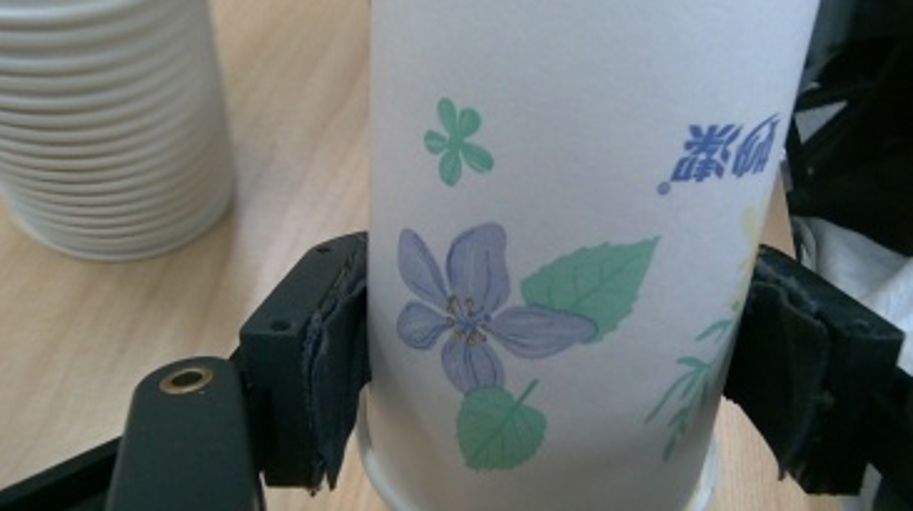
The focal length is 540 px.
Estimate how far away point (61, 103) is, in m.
0.128
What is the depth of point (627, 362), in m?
0.069
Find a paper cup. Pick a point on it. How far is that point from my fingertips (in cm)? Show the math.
Where the fingertips would meet: pixel (532, 274), depth ≈ 11.2 cm
Paper cup: pixel (584, 85), depth ≈ 5.5 cm
Forward = object depth − fingertip depth = 5.5 − 11.2 = -5.7 cm
Right of the fingertips ≈ 0.0 cm
Down from the fingertips ≈ -2.0 cm
Straight-line distance = √(forward² + right² + down²) = √((-5.7)² + 0.0² + (-2.0)²) = 6.0 cm
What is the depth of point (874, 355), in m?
0.069
